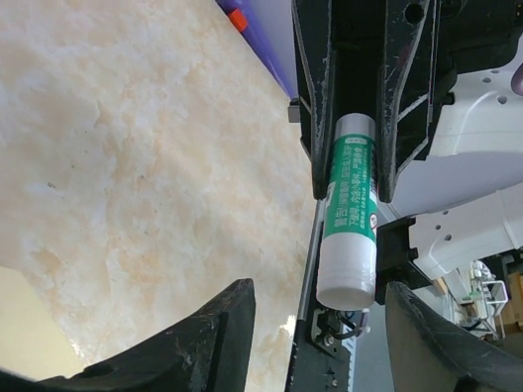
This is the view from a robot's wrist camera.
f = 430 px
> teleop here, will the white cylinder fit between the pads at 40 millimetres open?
Yes
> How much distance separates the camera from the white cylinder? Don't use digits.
One hundred thirty-eight millimetres
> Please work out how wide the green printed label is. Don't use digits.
Seventeen millimetres
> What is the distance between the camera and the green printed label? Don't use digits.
One hundred fifty-six millimetres
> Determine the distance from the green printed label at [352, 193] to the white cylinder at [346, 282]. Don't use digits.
Thirty-six millimetres
